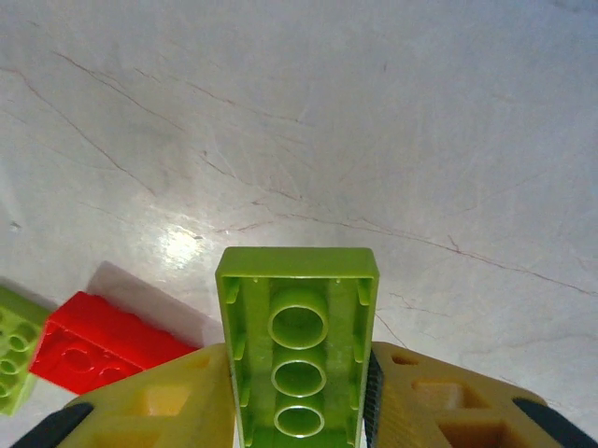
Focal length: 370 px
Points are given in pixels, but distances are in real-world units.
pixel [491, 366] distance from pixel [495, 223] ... 6.5 centimeters.
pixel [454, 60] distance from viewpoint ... 11.1 centimeters.
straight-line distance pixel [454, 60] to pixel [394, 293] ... 8.4 centimeters.
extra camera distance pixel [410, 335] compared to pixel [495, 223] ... 2.1 centimeters.
